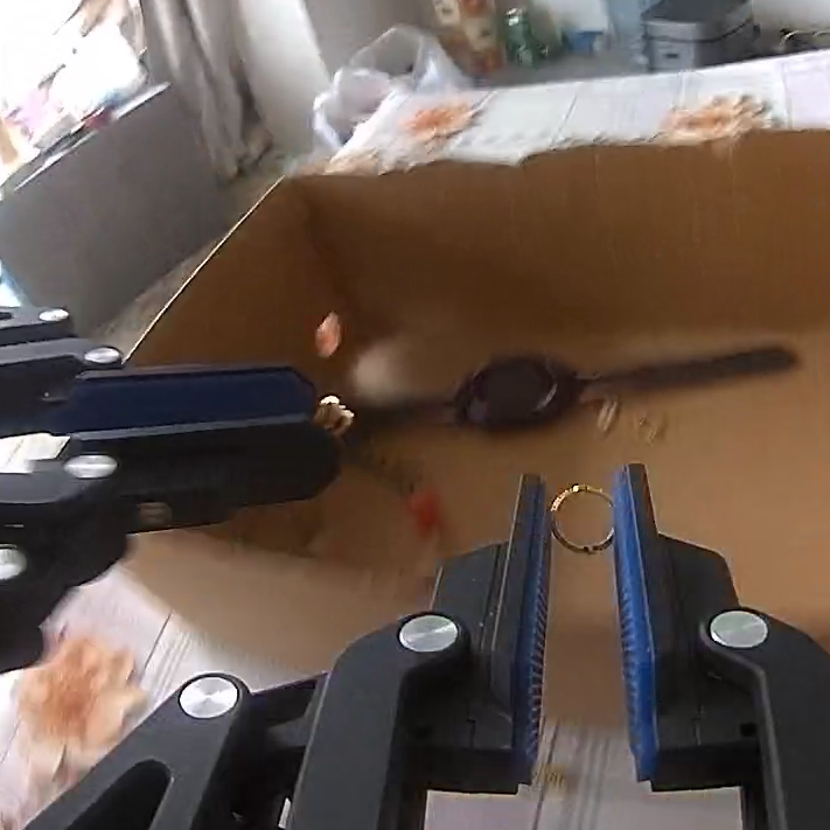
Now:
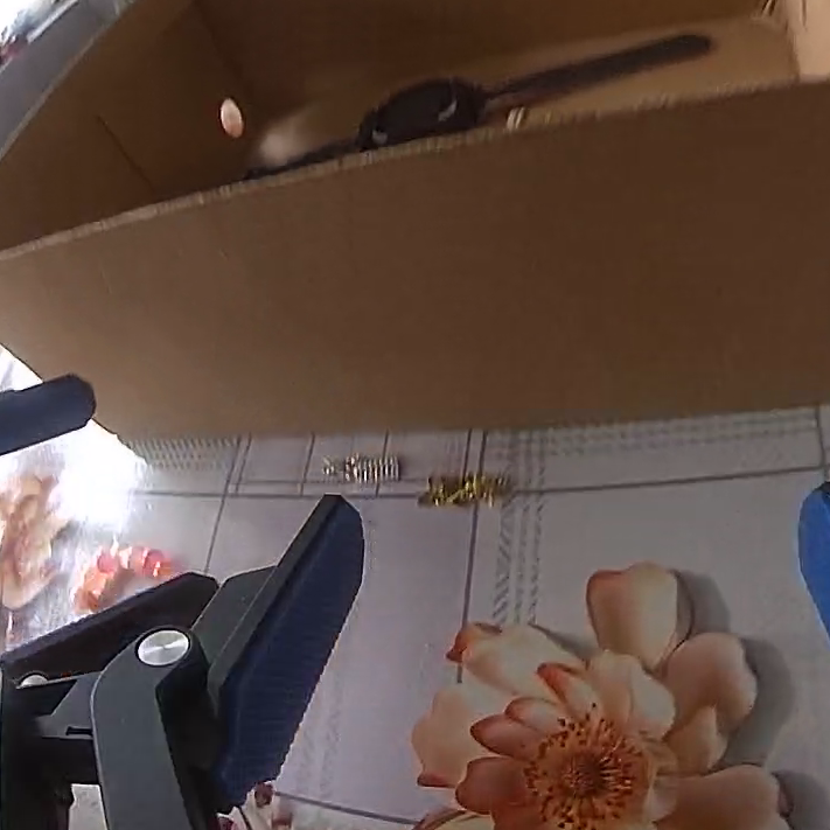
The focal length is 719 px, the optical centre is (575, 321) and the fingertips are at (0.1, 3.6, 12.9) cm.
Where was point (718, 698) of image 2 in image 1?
out of view
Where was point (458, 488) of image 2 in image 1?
[528, 769]
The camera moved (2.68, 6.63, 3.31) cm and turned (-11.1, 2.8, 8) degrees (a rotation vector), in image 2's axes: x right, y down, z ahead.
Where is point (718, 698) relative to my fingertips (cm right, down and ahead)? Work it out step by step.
In image 1: out of view, so can't triangulate
Estimated depth: about 15.7 cm
Right of the camera: about 3.5 cm
Down from the camera: about 9.3 cm
From the fingertips = (right, down, depth) - fingertips = (3.5, 9.3, 15.7) - (0.1, 3.6, 12.9) = (3.4, 5.7, 2.8) cm
Between the fingers? no
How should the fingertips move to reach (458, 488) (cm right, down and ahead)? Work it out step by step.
In image 1: (528, 769)
Lens distortion: too large to triangulate
Estimated depth: about 21.1 cm
Right of the camera: about -3.5 cm
Down from the camera: about 5.1 cm
From the fingertips = (right, down, depth) - fingertips = (-3.5, 5.1, 21.1) - (0.1, 3.6, 12.9) = (-3.6, 1.5, 8.2) cm
Between the fingers? no
